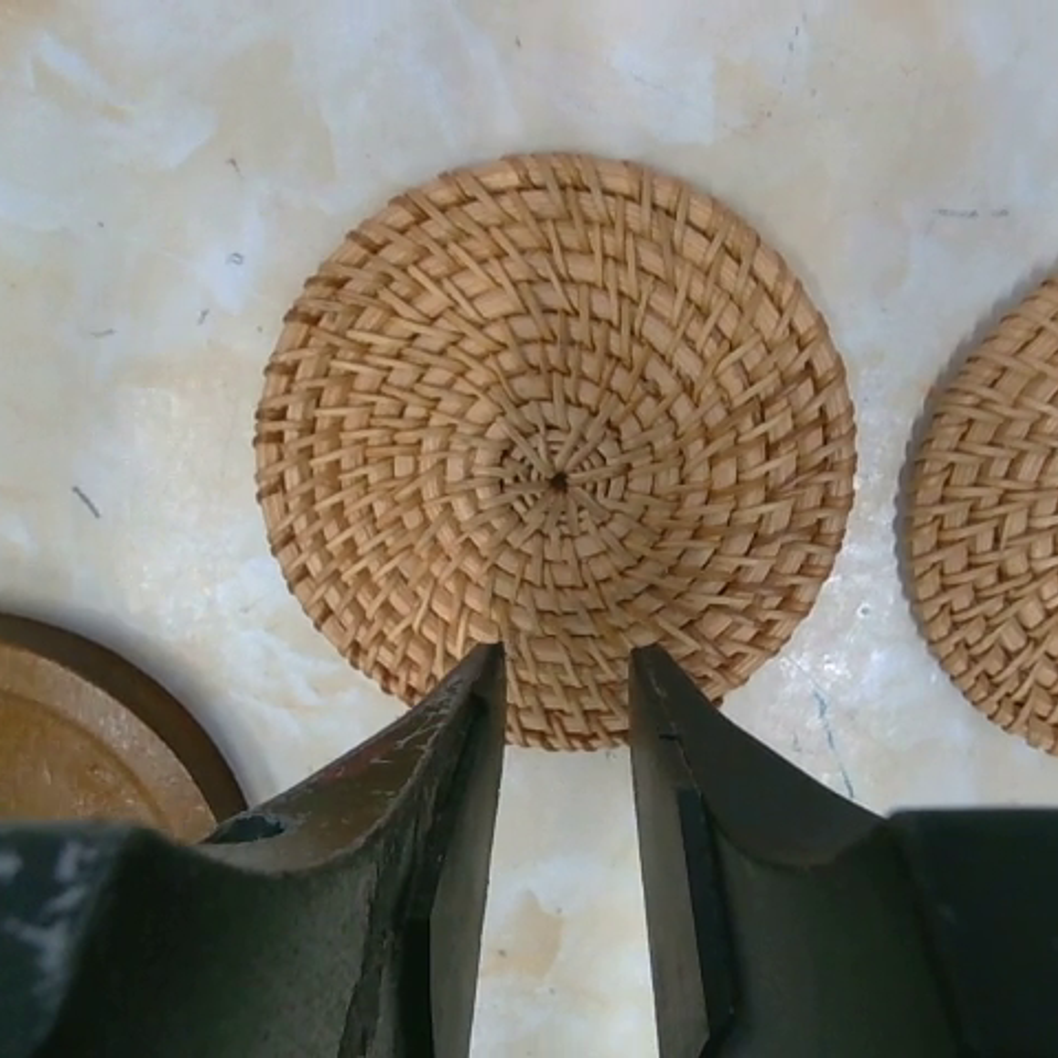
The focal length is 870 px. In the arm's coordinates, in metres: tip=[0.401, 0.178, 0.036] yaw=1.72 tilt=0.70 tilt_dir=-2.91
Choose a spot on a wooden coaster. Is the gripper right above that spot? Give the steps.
Wooden coaster: pixel (12, 717)
Where the gripper would land: (572, 632)
Gap right in the image: about -0.109 m
Gap up in the image: about -0.019 m
Image right, in the arm's axes = (cos(yaw), sin(yaw)) = (cos(1.72), sin(1.72)) = (-0.149, 0.989)
Image up, in the arm's axes = (-sin(yaw), cos(yaw)) = (-0.989, -0.149)
Move = gap right * image right + gap up * image up = -0.109 * (-0.149, 0.989) + (-0.019) * (-0.989, -0.149) = (0.035, -0.105) m
New position = tip + move = (0.401, 0.178) + (0.035, -0.105) = (0.436, 0.073) m
Length of the move = sqrt(0.035^2 + (-0.105)^2) = 0.111 m
Lined up (within 0.02 m)? 0.111 >= 0.02, so no
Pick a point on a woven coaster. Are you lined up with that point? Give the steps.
Woven coaster: pixel (556, 413)
Where the gripper would land: (572, 632)
Gap right in the image: about -0.003 m
Gap up in the image: about 0.041 m
Image right, in the arm's axes = (cos(yaw), sin(yaw)) = (cos(1.72), sin(1.72)) = (-0.149, 0.989)
Image up, in the arm's axes = (-sin(yaw), cos(yaw)) = (-0.989, -0.149)
Move = gap right * image right + gap up * image up = -0.003 * (-0.149, 0.989) + 0.041 * (-0.989, -0.149) = (-0.040, -0.009) m
New position = tip + move = (0.401, 0.178) + (-0.040, -0.009) = (0.361, 0.169) m
Length of the move = sqrt((-0.040)^2 + (-0.009)^2) = 0.041 m
Lined up (within 0.02 m)? 0.041 >= 0.02, so no
